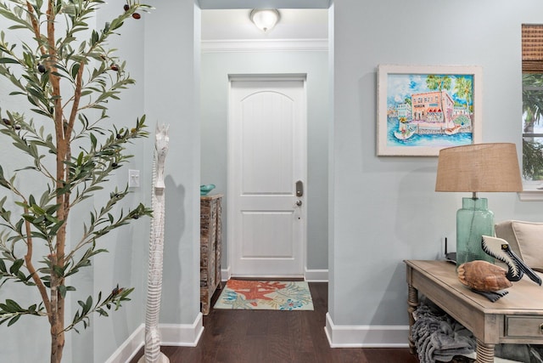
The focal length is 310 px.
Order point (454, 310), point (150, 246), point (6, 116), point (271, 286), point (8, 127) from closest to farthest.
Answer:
point (8, 127)
point (6, 116)
point (454, 310)
point (150, 246)
point (271, 286)

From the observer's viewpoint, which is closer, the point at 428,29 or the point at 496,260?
the point at 496,260

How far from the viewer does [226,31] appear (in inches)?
130

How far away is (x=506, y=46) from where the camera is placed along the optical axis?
7.10 feet

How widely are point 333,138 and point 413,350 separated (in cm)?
153

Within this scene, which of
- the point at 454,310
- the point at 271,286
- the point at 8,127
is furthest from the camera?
the point at 271,286

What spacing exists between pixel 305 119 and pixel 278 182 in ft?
2.63

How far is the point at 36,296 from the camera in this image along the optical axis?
1.28m

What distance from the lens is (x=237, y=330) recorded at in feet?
7.77

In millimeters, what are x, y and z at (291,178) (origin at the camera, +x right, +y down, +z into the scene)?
(237, -40, 3660)

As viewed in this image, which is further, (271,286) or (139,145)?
(271,286)

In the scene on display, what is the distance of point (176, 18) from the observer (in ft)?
7.22

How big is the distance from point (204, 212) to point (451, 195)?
192 centimetres

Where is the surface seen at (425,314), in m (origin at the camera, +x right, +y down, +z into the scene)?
(0.95, 0.82, 1.91)

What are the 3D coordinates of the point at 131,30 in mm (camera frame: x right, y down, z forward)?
(-917, -992, 2023)

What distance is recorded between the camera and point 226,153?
11.7 ft

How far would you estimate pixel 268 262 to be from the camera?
12.1 ft

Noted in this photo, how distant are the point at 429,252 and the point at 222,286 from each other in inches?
82.9

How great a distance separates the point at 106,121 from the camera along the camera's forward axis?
1.73 metres

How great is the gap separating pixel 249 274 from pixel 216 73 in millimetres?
2373

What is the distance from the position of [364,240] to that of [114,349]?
1.73 meters

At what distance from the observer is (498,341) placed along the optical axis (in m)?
1.31

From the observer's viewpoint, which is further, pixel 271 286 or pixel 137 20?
pixel 271 286
